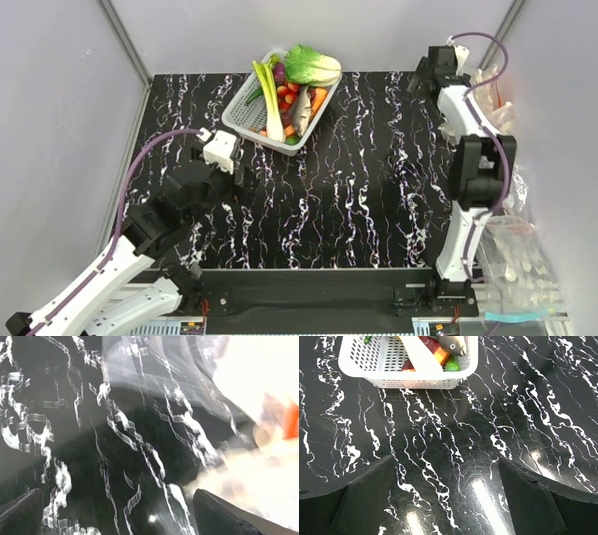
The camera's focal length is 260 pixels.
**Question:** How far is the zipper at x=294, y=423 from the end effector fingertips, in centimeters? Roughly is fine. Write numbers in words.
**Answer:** eighteen centimetres

